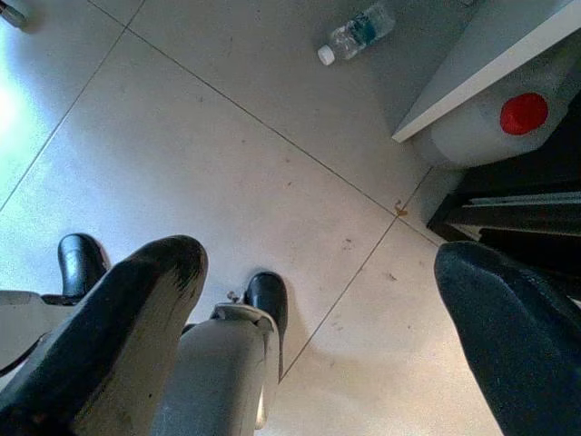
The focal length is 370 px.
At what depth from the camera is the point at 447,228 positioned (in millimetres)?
631

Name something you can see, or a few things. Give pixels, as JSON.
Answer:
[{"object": "small water bottle", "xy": [355, 30]}]

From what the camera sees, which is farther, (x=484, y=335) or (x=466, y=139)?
(x=466, y=139)

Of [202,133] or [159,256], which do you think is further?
[202,133]

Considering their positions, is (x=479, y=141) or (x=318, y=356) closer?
(x=479, y=141)

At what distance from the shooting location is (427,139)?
0.604 m

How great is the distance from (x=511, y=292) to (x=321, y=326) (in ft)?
1.996

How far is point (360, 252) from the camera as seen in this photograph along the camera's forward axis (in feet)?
2.123

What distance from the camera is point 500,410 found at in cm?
7.4

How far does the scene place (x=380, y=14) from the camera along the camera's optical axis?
0.604m

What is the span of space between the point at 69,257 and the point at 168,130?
27.5cm

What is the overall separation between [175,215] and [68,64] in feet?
1.058

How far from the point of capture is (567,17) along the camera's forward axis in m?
0.232

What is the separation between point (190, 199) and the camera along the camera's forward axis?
0.640 metres

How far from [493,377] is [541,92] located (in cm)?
48.7

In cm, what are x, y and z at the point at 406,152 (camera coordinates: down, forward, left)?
(-11.0, 65.6, -20.7)

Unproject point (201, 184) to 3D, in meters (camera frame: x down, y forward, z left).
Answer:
(-0.050, 0.639, 0.154)

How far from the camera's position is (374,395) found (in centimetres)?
65.4
